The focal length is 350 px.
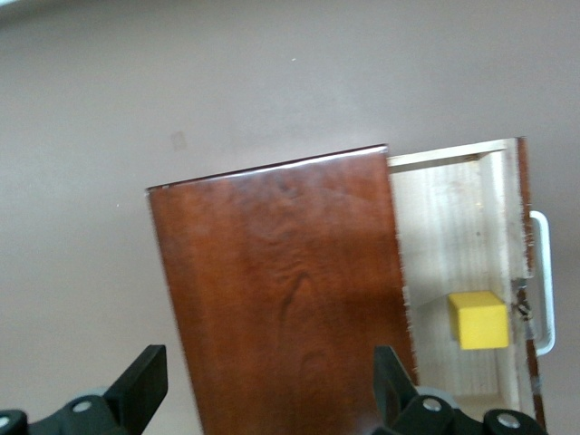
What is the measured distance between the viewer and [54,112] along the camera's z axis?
0.62 meters

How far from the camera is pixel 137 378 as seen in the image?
123mm

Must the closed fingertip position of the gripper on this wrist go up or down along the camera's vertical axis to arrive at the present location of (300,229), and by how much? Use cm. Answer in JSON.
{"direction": "up", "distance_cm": 5.4}

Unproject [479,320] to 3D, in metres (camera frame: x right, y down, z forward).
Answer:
(0.204, 0.108, 0.380)

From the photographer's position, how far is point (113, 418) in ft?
0.35

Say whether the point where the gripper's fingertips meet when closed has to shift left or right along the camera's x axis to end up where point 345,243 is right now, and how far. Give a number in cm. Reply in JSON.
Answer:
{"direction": "right", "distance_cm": 6.3}

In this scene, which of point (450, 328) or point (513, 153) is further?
point (450, 328)

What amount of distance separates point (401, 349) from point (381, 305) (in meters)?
0.05

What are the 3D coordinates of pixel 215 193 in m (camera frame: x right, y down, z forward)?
(-0.081, -0.029, 0.366)

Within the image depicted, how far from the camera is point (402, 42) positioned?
499mm

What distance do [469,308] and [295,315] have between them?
0.625 feet

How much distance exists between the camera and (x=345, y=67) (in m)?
0.52

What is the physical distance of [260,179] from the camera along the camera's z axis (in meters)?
0.35

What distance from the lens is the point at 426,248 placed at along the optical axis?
16.75 inches

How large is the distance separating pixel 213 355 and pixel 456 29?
0.53 meters

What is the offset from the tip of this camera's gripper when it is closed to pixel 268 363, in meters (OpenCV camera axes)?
(-0.016, 0.095, 0.222)

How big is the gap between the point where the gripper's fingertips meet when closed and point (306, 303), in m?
0.21

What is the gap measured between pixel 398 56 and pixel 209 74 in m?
0.29

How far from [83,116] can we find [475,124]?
2.088 feet

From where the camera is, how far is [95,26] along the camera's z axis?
578 mm

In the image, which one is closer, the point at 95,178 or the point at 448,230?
the point at 448,230

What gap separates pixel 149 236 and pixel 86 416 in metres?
0.56

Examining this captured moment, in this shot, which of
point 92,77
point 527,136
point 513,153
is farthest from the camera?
point 92,77

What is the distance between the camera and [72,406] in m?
0.10

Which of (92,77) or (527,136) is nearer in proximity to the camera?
(527,136)

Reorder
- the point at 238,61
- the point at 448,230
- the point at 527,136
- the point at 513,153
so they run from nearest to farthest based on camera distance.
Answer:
the point at 513,153
the point at 448,230
the point at 527,136
the point at 238,61

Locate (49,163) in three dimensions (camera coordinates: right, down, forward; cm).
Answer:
(-44.4, -10.6, 63.5)
